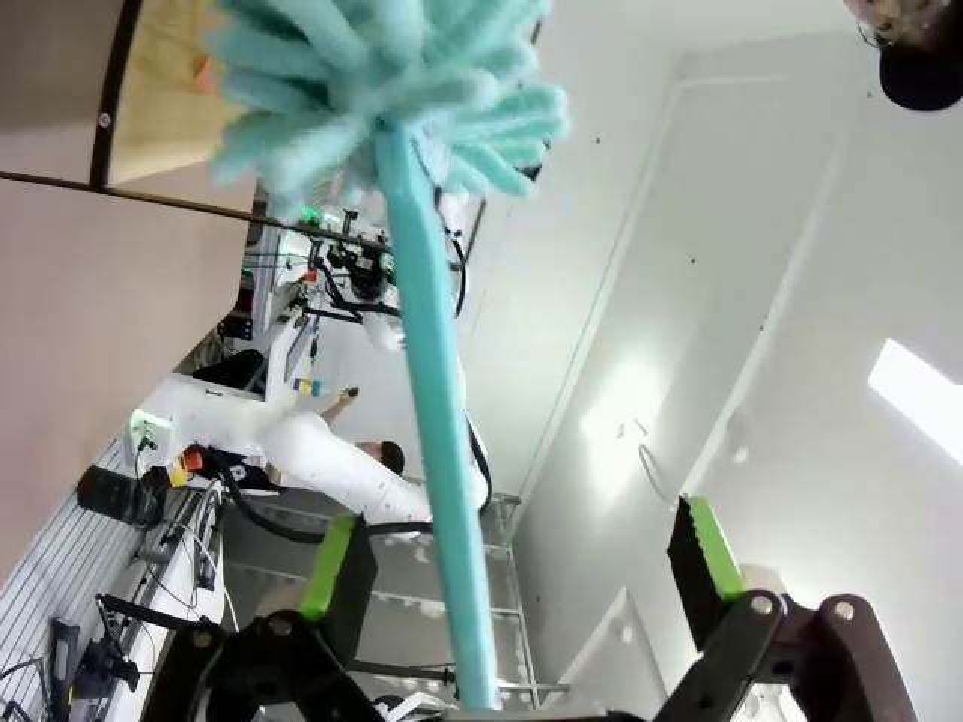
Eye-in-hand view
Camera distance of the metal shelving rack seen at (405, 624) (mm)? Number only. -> 3127
